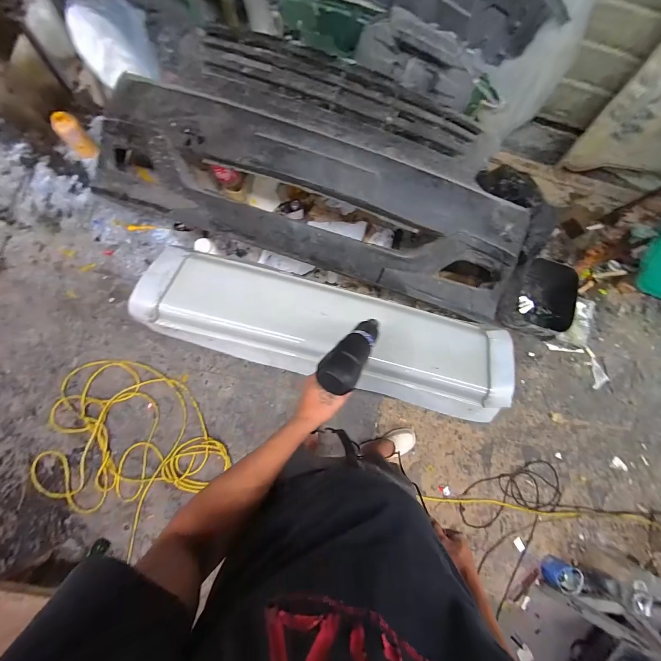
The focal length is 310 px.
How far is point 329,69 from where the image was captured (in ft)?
3.724

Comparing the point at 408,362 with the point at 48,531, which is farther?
the point at 48,531

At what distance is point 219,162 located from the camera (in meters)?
1.110

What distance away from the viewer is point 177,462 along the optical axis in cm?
136.0

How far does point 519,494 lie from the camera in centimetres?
144.3

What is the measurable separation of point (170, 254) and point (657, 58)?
2255mm

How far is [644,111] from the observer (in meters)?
1.539

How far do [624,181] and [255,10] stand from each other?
7.290 feet

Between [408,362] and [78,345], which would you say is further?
[78,345]

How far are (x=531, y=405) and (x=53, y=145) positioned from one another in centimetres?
267.6

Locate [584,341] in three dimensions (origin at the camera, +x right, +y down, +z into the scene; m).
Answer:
(1.258, 0.055, 1.518)

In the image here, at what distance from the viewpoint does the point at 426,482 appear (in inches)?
56.13

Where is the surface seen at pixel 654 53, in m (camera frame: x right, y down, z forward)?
(1.468, -1.255, 1.402)

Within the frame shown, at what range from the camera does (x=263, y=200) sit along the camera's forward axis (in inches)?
61.31

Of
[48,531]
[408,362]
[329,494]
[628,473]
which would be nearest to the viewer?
[329,494]

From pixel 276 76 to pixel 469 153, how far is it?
0.763m

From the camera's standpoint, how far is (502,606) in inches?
52.48

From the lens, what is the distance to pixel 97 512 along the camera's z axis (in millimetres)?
1305

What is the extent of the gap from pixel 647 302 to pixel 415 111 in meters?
1.561

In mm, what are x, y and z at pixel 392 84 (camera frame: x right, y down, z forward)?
(229, -903, 1149)

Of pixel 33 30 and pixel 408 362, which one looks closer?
pixel 408 362

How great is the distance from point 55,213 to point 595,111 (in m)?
2.774

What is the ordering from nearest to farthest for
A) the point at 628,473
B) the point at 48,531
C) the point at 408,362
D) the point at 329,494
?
1. the point at 329,494
2. the point at 408,362
3. the point at 48,531
4. the point at 628,473
